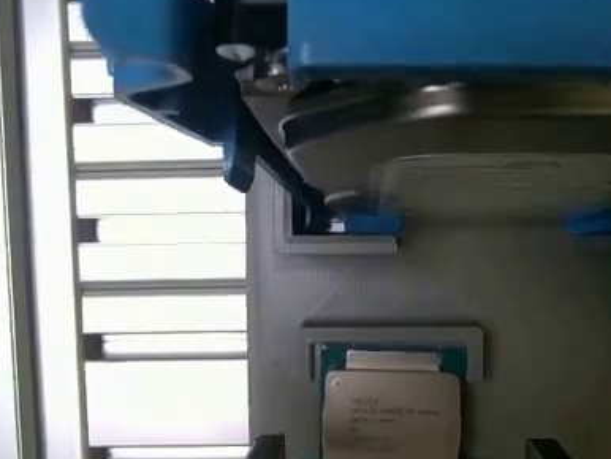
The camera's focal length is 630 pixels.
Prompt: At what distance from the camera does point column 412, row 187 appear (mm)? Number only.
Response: 113

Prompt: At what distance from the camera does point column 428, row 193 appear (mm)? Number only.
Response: 122

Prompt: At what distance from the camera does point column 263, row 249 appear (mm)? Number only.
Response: 204

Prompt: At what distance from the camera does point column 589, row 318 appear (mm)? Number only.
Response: 193

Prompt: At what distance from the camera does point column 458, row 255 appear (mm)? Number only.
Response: 197

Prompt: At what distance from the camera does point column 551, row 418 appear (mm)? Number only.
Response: 193

